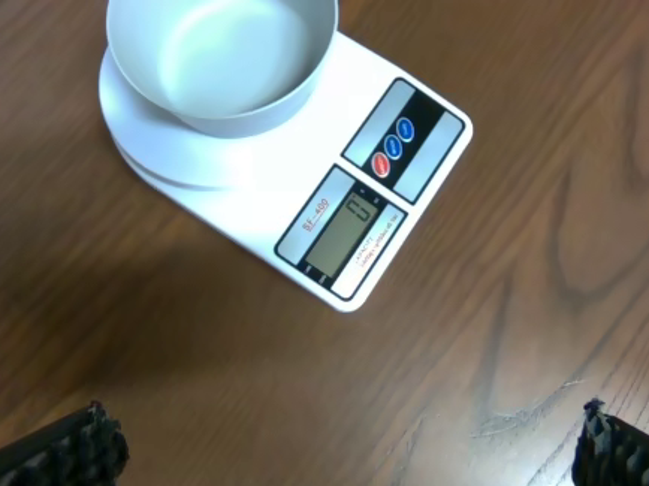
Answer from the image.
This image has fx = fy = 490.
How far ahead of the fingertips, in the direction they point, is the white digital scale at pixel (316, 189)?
8.5 inches
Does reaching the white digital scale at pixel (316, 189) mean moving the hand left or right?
Left
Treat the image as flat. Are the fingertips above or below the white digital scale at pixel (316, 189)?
Below
